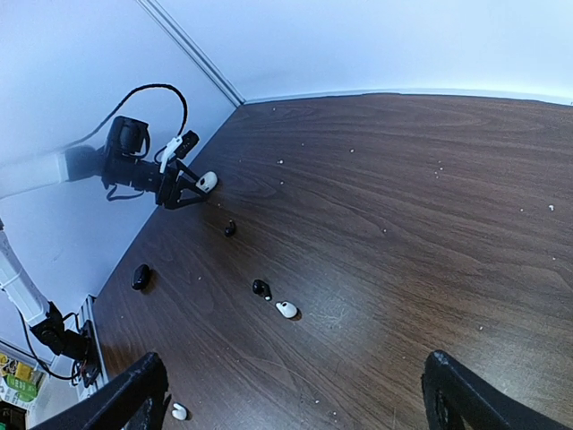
how far ahead of the gripper tips is the white earbud at (289, 311) along its axis
Answer in a sentence. Moving straight along its axis, the tool tip reaches the level of the white earbud at (289, 311) after 7.4 inches.
How close are the fingertips to the black earbud at (261, 288), distance-wise? Answer in a sentence. The distance from the fingertips to the black earbud at (261, 288) is 11.1 inches.
